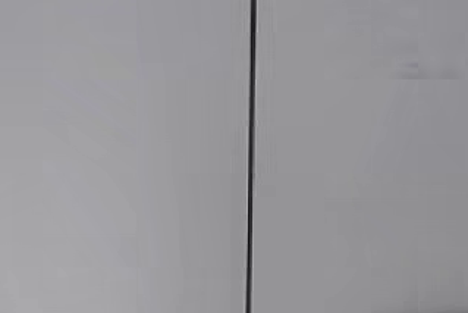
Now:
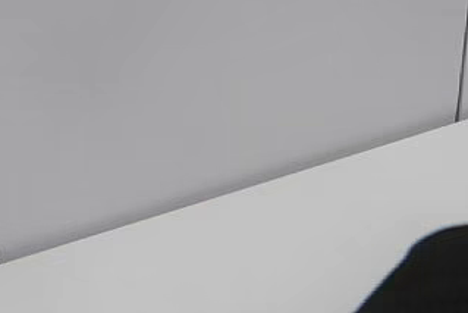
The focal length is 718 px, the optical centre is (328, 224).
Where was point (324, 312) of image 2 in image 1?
out of view
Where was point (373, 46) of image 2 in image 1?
out of view
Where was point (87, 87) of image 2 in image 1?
[354, 219]
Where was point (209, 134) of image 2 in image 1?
[432, 272]
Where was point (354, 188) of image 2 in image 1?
out of view
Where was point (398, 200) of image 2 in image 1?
out of view
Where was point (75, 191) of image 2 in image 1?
[321, 295]
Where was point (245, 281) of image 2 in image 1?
out of view
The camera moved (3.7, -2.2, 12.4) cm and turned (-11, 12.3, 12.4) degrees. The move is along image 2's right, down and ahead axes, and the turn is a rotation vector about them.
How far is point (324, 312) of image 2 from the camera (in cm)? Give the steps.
Match in image 1: out of view, so can't triangulate
Depth: about 46.9 cm
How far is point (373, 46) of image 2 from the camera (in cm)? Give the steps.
Match in image 1: out of view, so can't triangulate
Depth: about 58.1 cm
